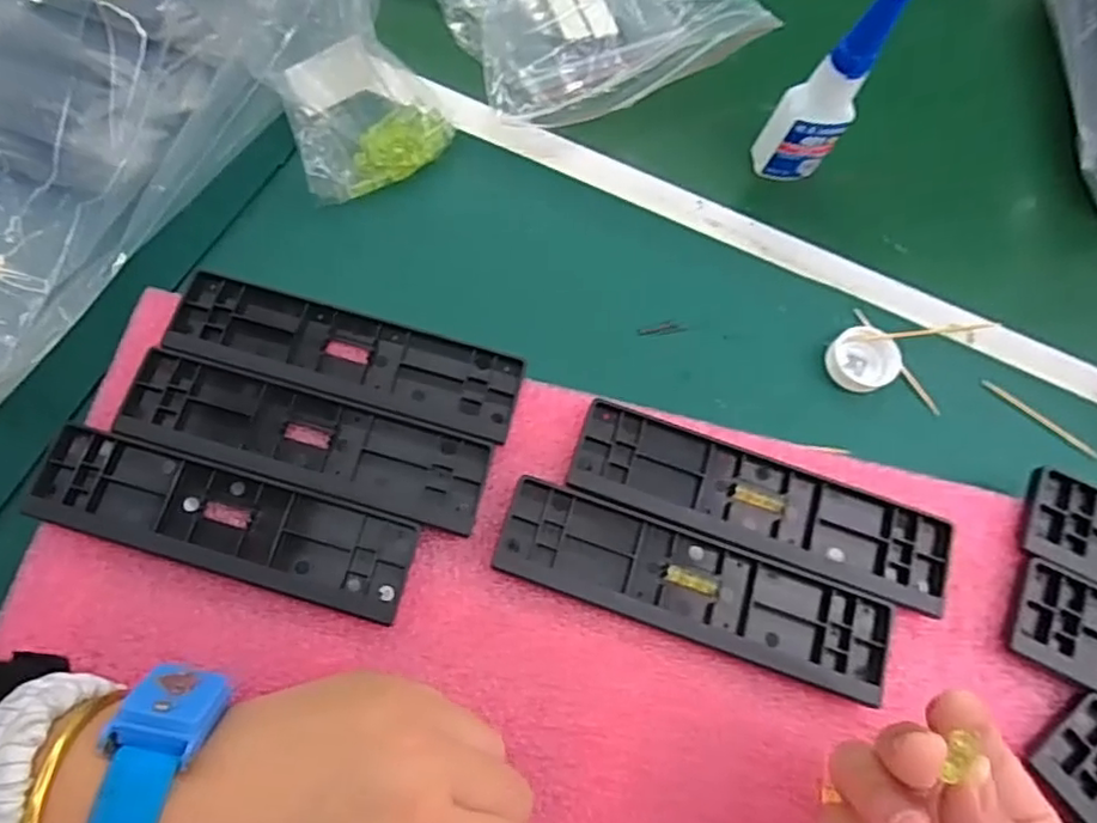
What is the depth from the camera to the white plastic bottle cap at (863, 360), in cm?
35.2
